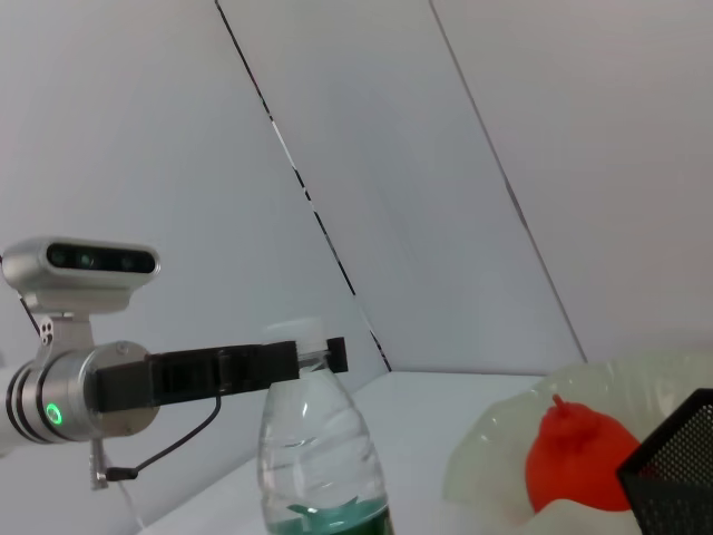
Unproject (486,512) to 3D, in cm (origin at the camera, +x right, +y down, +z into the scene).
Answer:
(8.3, 16.4, 45.9)

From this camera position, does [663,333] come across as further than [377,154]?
No

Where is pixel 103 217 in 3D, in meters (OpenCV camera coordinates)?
(-0.339, -0.067, 0.882)

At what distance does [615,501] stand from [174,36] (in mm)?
813

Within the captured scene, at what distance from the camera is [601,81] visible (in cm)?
53.8

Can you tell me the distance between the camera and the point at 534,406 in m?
0.56

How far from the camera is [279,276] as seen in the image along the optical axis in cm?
98.6

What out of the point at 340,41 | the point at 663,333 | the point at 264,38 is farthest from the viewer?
the point at 264,38

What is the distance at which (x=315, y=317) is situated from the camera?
100.7 centimetres

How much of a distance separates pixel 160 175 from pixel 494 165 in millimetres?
475

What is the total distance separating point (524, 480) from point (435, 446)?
7.64 inches

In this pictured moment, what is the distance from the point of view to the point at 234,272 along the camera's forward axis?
0.96m

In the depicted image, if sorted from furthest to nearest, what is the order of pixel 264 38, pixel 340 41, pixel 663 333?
pixel 264 38, pixel 340 41, pixel 663 333

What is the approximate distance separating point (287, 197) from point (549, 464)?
0.64m

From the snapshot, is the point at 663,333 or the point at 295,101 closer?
the point at 663,333

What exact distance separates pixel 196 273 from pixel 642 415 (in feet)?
2.01

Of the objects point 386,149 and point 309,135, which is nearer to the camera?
point 386,149

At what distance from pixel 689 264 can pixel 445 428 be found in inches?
12.08

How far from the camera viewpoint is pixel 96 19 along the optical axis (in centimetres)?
89.5

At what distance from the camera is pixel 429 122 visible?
2.372ft

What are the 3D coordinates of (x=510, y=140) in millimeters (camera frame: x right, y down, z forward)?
(139, -122, 642)

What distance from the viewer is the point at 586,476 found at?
0.43 metres

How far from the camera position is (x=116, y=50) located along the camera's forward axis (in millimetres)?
905
